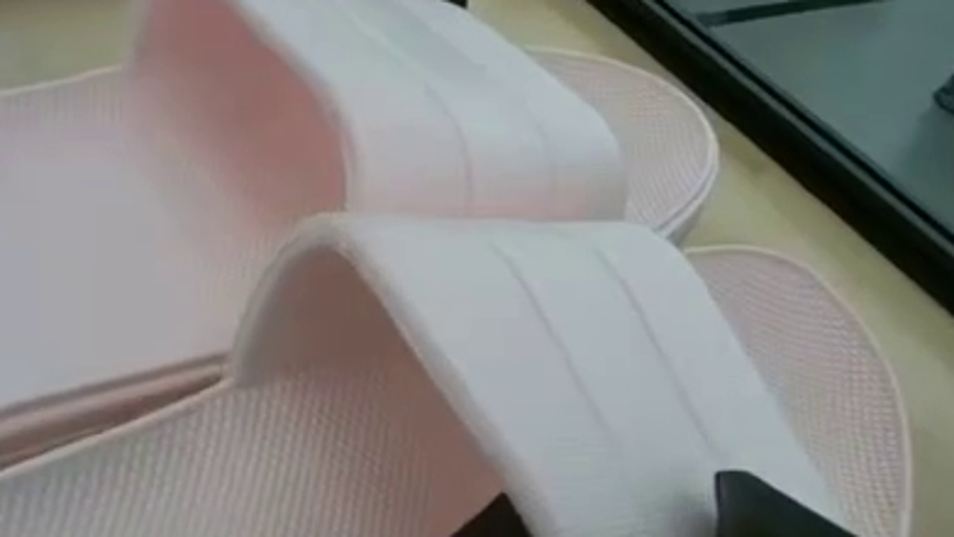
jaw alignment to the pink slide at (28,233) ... left: 0.106 m / up: 0.029 m
